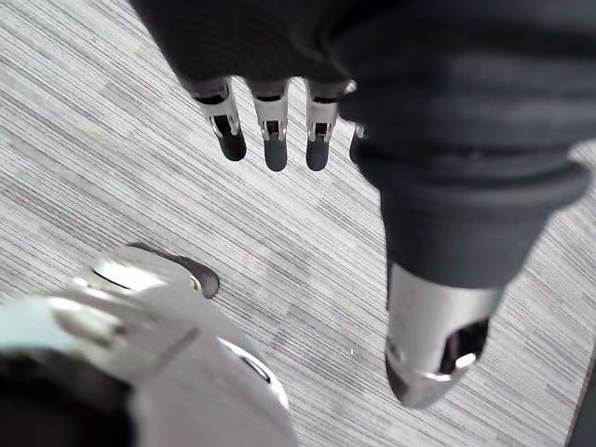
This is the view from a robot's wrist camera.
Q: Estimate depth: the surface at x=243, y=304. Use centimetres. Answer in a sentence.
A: The depth is 55.5 cm.
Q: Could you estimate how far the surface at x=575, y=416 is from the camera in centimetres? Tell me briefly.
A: Estimated at 77.2 cm.
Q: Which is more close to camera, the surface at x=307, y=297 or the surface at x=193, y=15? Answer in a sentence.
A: The surface at x=193, y=15 is nearer.
